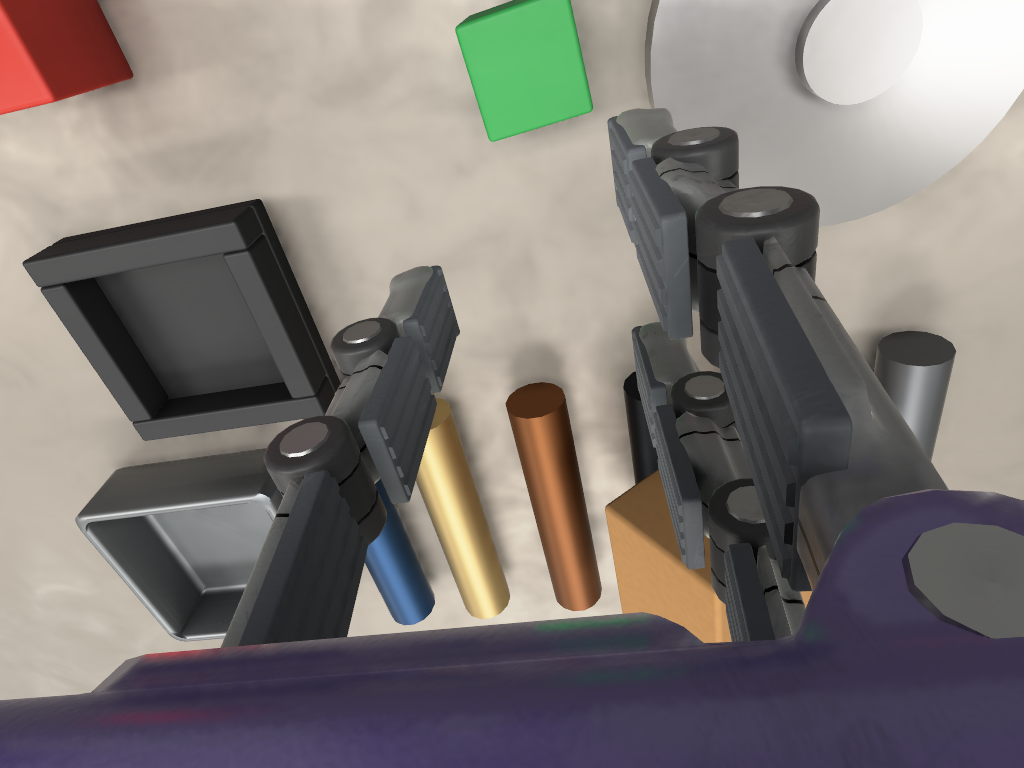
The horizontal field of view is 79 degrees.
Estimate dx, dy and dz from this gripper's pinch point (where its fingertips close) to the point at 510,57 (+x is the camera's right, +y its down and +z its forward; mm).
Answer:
(-6, -113, 98)

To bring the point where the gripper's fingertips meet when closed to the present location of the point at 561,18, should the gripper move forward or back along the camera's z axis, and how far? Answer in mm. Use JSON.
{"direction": "forward", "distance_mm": 90}

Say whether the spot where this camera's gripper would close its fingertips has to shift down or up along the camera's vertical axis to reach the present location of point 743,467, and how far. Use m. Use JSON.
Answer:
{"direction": "down", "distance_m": 0.031}

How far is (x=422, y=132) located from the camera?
0.30 meters

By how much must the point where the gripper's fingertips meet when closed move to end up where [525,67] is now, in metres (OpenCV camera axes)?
(0.000, -0.110, 0.100)

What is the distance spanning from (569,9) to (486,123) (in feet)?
0.17

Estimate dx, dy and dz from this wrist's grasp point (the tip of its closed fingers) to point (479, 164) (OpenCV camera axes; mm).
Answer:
(-22, -95, 166)

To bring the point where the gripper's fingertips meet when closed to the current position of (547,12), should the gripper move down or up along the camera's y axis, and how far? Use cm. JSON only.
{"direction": "up", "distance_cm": 12.5}

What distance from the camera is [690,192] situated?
0.09 meters

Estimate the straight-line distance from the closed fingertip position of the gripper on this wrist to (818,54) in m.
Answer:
0.19

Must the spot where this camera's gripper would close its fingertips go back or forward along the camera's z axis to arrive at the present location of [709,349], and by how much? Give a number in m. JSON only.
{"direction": "back", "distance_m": 0.058}

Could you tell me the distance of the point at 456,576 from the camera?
1.462 feet

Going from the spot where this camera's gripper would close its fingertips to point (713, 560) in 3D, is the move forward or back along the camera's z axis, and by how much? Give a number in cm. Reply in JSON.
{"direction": "back", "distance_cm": 3.1}

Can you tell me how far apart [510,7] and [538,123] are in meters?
0.04

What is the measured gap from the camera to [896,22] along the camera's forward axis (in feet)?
0.79

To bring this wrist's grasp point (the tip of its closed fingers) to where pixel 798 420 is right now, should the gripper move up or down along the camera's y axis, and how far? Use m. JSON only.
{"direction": "down", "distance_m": 0.017}

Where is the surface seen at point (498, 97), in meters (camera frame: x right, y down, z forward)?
(-0.005, -0.116, 0.253)

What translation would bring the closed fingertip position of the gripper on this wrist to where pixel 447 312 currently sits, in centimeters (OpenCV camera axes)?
(-2.2, -0.4, 1.6)

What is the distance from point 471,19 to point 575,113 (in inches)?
2.10

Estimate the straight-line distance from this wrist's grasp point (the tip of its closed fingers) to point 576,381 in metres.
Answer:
0.24
